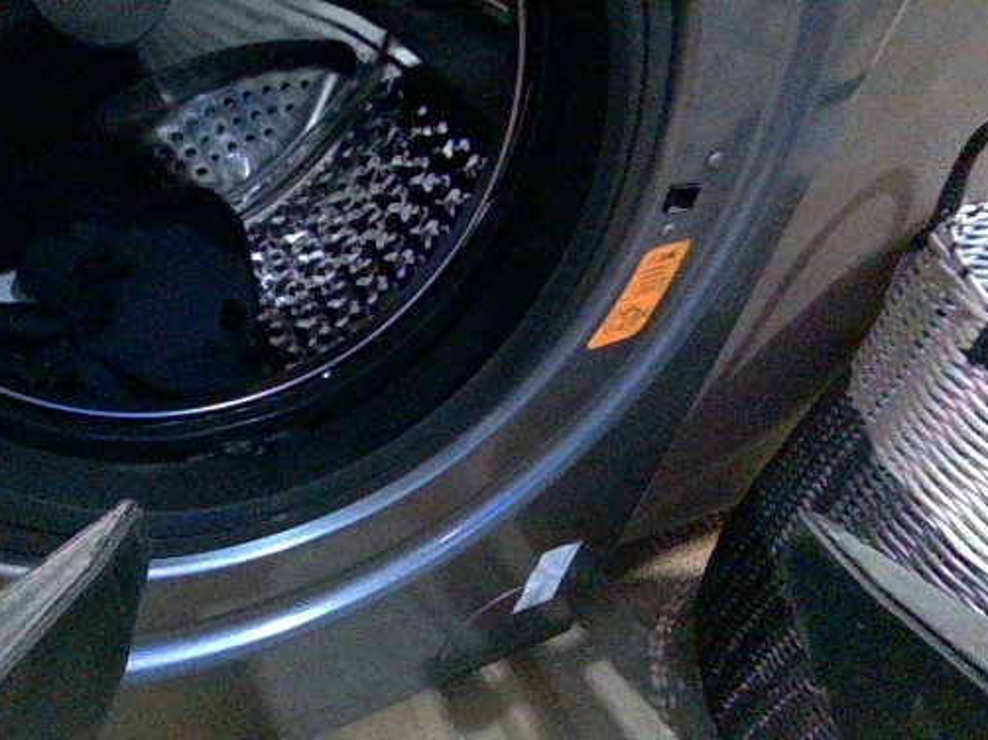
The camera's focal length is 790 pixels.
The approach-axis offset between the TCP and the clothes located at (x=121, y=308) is 36.3 cm.
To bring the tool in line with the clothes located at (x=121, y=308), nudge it left.
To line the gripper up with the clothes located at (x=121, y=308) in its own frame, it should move 17.3 cm to the left and 13.0 cm down.
